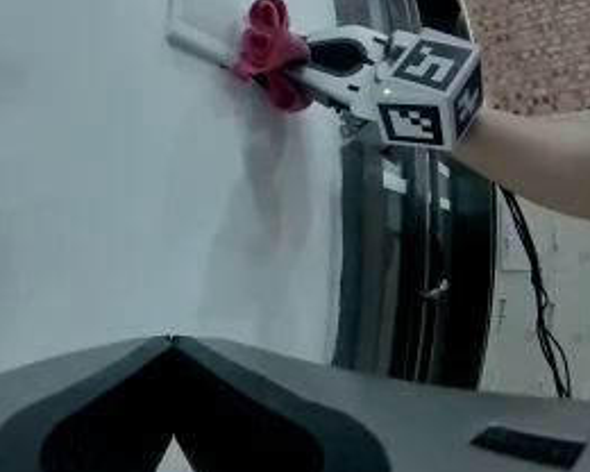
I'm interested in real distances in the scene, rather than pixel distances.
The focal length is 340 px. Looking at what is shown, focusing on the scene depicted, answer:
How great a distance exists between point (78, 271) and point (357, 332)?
14.51 inches

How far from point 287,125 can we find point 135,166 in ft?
0.672

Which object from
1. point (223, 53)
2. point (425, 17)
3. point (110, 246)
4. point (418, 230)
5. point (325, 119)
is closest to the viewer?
point (110, 246)

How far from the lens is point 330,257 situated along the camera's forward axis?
46.6 centimetres

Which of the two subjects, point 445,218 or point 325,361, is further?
point 445,218

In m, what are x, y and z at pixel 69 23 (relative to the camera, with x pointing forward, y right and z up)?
(0.172, -0.151, 0.146)

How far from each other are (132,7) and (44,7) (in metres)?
0.077

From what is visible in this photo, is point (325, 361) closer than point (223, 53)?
No

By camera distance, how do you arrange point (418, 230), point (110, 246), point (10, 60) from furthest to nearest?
point (418, 230) > point (110, 246) > point (10, 60)

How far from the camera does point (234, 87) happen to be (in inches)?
12.37

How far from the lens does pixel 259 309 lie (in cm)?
35.8

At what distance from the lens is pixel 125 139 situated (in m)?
0.221

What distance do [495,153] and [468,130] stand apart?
0.034 meters

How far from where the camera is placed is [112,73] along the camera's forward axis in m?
0.206

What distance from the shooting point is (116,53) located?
20.7cm

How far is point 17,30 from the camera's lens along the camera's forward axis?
0.143 meters

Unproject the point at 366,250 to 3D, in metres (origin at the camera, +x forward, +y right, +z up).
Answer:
(0.477, 0.094, -0.020)

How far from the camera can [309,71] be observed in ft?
1.048

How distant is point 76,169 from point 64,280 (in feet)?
0.250

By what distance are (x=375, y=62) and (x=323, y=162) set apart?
0.532 ft

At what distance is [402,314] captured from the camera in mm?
1326

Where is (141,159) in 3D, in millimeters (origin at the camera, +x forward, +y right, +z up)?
(234, -113, 55)

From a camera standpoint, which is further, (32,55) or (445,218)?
(445,218)
